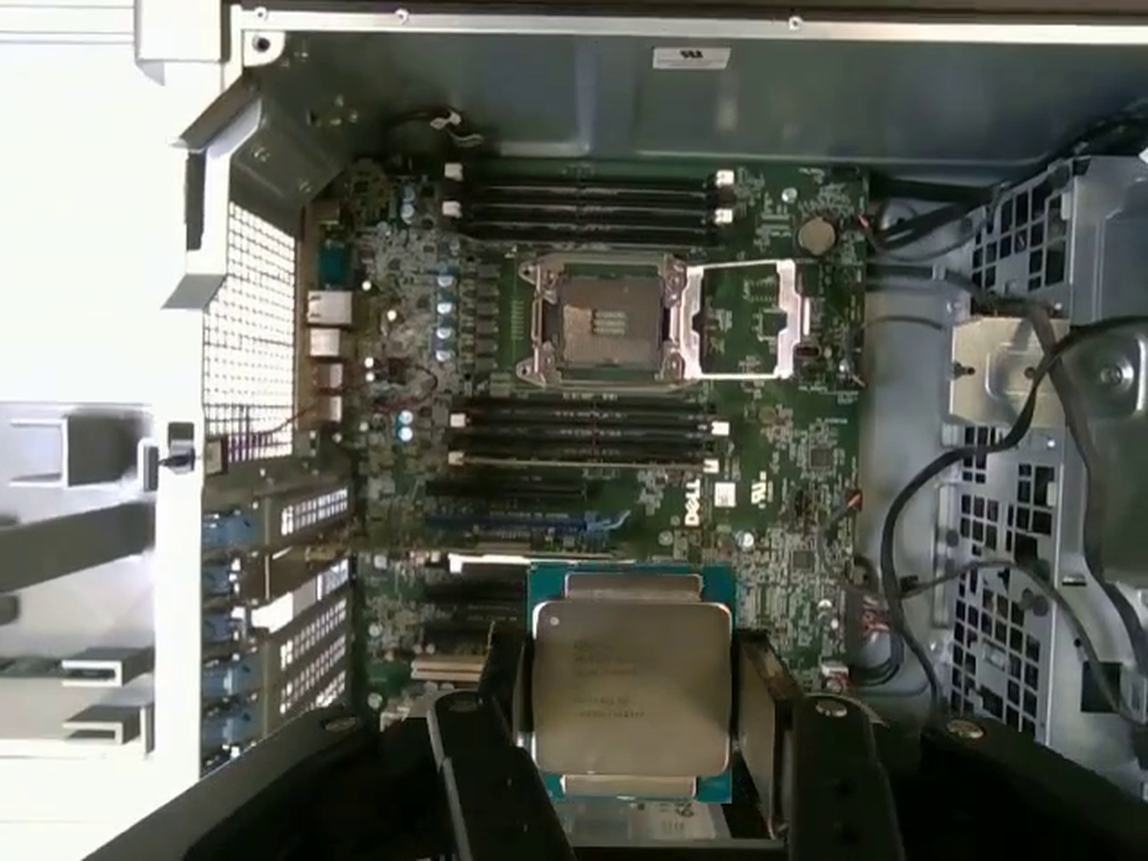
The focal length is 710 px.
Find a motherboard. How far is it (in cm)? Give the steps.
Location: (600, 357)
Edges: (334, 439), (856, 426)
Span in the image = √((856 − 334)² + (439 − 426)²) = 522 px
True span ≈ 29.4 cm
Depth = focal length × true span / span in the image = 710 × 29.4 / 522 = 40.0 cm
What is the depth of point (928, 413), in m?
0.42
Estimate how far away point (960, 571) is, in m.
0.39
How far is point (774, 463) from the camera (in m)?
0.40
